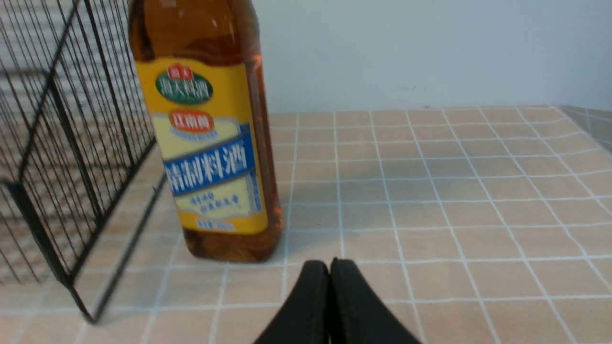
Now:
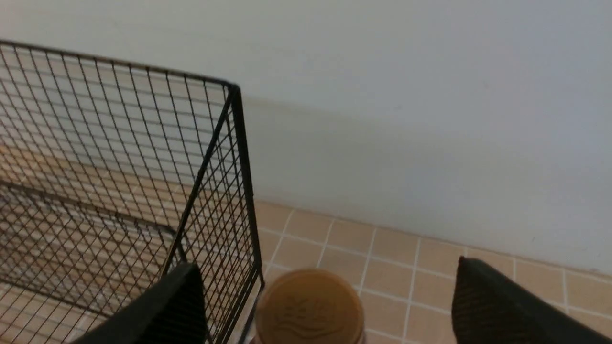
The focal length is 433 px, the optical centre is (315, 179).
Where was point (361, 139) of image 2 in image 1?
hidden
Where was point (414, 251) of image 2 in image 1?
[296, 123]
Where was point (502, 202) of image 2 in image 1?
[345, 61]
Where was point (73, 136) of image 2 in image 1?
out of view
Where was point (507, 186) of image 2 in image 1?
[343, 43]
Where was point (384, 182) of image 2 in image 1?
hidden
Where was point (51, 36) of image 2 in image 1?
out of view
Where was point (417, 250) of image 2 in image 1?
[297, 122]
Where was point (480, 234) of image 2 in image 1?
[341, 101]
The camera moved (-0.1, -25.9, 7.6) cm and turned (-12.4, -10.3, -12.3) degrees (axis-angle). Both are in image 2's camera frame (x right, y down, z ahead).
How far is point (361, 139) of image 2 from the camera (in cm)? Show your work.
Match in image 1: hidden, so can't triangulate
Depth by eye ≈ 39.8 cm
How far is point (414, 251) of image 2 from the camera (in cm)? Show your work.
Match in image 1: (296, 123)
Lens distortion: small
Corrected for the turn = (296, 123) rotated by (12.4, 10.3, 12.3) degrees = (399, 28)
Shift in y = 28 - 251 = -223 px
Pixels from centre = 28 - 179 = -151 px
Depth = (focal length × move down - pixels from centre × move ahead) / shift = (433 × (-25.9) - (-151) × 7.6) / (-223) = (-11214.7 - (-1147.6)) / (-223) = -10067.1 / (-223) = 45.1 cm
